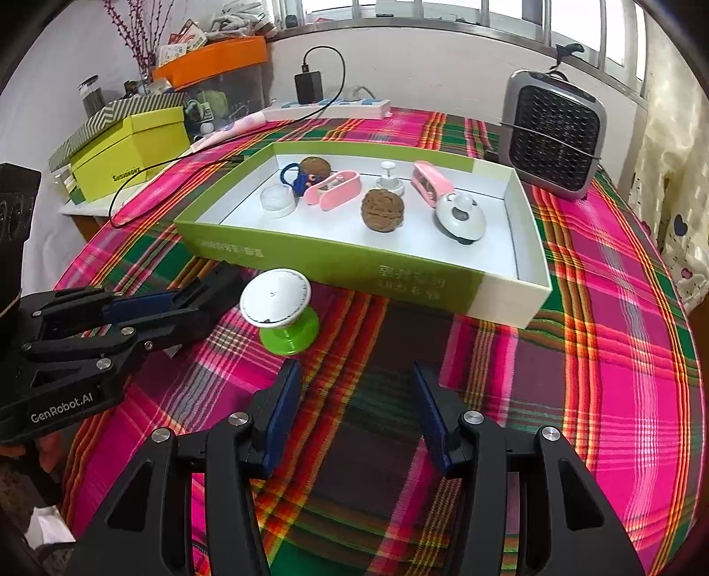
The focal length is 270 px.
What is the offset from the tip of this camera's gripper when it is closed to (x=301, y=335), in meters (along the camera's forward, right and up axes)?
(0.004, -0.026, 0.017)

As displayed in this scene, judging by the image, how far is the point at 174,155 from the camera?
1.271 ft

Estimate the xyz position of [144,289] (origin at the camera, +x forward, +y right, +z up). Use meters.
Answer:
(0.176, -0.171, 0.006)

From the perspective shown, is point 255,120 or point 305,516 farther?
point 255,120

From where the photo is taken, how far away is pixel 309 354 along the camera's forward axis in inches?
5.34

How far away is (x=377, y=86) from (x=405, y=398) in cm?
63.7

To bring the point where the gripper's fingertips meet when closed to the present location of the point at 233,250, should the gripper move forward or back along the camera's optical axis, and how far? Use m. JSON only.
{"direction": "forward", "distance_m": 0.035}

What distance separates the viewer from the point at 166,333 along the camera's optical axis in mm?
114

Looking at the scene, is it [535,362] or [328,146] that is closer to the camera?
[535,362]

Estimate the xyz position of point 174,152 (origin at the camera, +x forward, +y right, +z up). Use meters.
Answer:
(0.387, -0.343, 0.279)

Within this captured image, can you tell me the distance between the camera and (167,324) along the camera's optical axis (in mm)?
117

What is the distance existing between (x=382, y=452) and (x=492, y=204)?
214mm

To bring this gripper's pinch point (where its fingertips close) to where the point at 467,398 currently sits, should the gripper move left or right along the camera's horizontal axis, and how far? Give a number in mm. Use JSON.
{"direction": "right", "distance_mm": 54}

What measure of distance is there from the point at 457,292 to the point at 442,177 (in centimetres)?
11.7

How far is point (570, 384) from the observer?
109 millimetres

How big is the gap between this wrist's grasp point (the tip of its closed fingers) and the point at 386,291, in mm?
47

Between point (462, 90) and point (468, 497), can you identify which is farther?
point (462, 90)

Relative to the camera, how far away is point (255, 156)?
0.229 m

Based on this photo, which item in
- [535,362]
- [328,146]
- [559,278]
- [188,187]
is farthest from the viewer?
[188,187]

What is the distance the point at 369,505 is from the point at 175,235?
263 millimetres

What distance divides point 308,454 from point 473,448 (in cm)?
7.3

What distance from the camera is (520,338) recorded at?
13.1 centimetres

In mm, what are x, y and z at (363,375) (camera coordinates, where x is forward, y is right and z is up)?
(127, 5, -38)

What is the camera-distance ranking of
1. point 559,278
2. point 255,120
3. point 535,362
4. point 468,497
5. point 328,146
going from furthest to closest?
point 255,120 > point 328,146 > point 559,278 > point 535,362 > point 468,497

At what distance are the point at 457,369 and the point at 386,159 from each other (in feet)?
0.630

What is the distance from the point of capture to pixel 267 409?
0.077 m

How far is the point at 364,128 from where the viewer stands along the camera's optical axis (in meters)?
0.355
